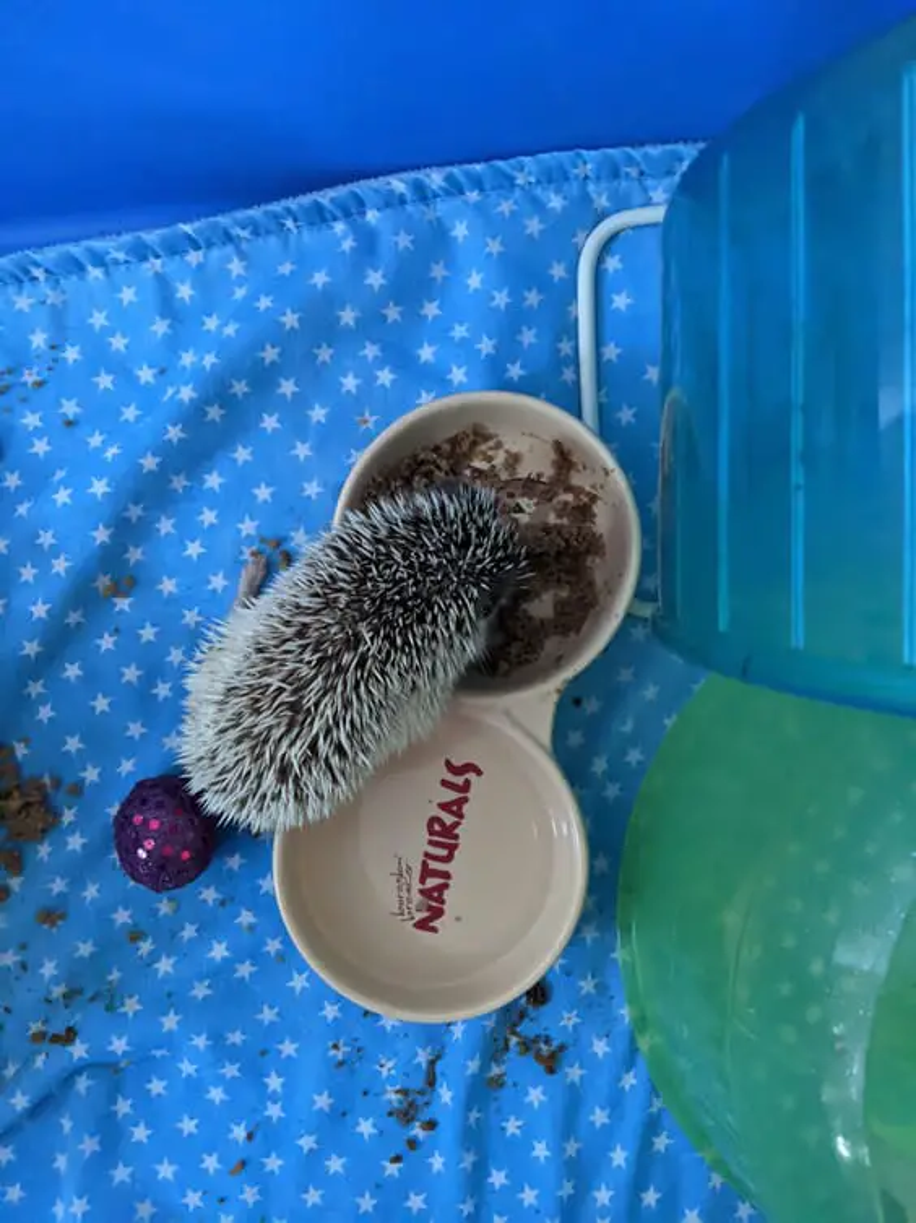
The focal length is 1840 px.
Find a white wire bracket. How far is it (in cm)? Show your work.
Position in the image: (590, 325)
Endpoints: (603, 221), (629, 614)
Span in pixels = sqrt((629 - 603)^2 + (614 - 221)^2) = 394 px
Physical span ≈ 14.0 cm
Depth = focal length * physical span / span in pixels = 1840 * 14.0 / 394 = 65.4 cm
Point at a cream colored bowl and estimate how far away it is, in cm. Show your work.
Position in the image: (465, 791)
Endpoints: (406, 1015), (557, 411)
Span in pixels = sqrt((557 - 406)^2 + (1015 - 411)^2) = 623 px
Physical span ≈ 21.9 cm
Depth = focal length * physical span / span in pixels = 1840 * 21.9 / 623 = 64.7 cm
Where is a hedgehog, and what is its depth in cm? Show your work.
Position in the image: (345, 656)
Endpoints: (202, 803), (497, 497)
Span in pixels = sqrt((497 - 202)^2 + (803 - 497)^2) = 425 px
Physical span ≈ 13.4 cm
Depth = focal length * physical span / span in pixels = 1840 * 13.4 / 425 = 58.0 cm
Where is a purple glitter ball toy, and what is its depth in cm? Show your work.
Position in the image: (163, 835)
Endpoints: (151, 778), (174, 887)
Span in pixels = sqrt((174 - 151)^2 + (887 - 778)^2) = 111 px
Physical span ≈ 3.9 cm
Depth = focal length * physical span / span in pixels = 1840 * 3.9 / 111 = 64.6 cm
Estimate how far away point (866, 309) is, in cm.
54.1
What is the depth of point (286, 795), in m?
0.58
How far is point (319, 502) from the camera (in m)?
0.66
